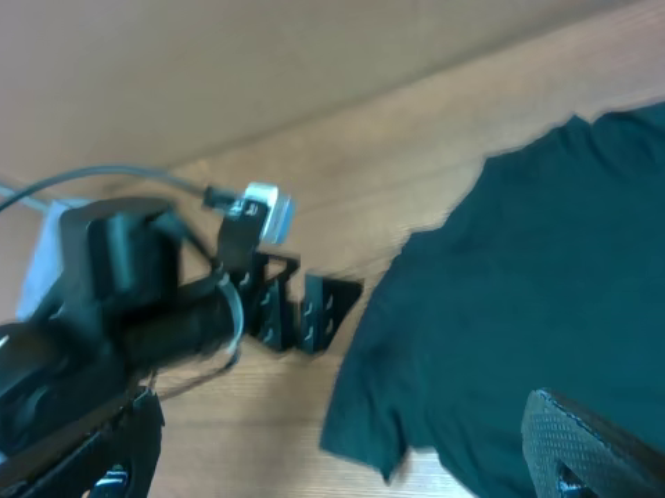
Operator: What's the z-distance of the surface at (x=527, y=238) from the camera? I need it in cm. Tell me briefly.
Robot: In camera coordinates, the surface at (x=527, y=238) has a depth of 47.9 cm.
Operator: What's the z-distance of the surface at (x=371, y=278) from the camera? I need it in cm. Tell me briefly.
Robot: In camera coordinates, the surface at (x=371, y=278) has a depth of 55.4 cm.
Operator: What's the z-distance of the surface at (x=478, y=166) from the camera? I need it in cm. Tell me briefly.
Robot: In camera coordinates, the surface at (x=478, y=166) has a depth of 54.2 cm.
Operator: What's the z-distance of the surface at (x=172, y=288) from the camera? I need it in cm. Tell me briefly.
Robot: In camera coordinates, the surface at (x=172, y=288) has a depth of 30.9 cm.
